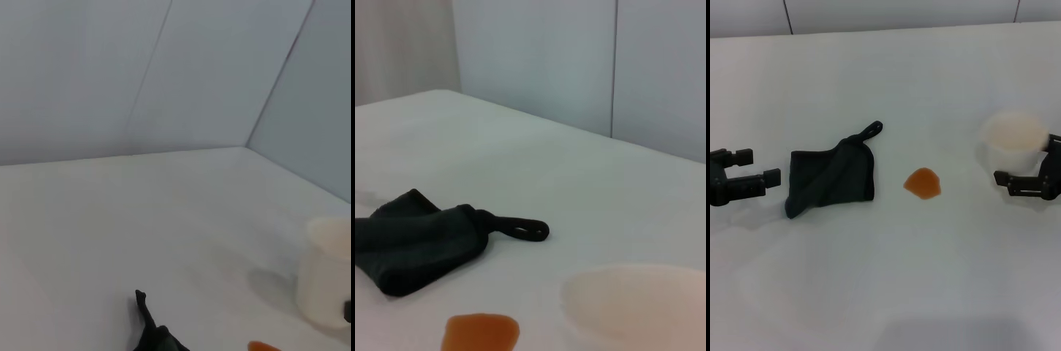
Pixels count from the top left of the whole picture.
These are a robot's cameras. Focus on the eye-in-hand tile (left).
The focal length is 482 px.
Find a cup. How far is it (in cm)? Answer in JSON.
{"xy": [336, 269], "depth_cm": 40.7}
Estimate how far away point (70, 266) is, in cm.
38.4
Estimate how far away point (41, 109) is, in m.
0.529
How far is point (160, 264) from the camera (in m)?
0.438
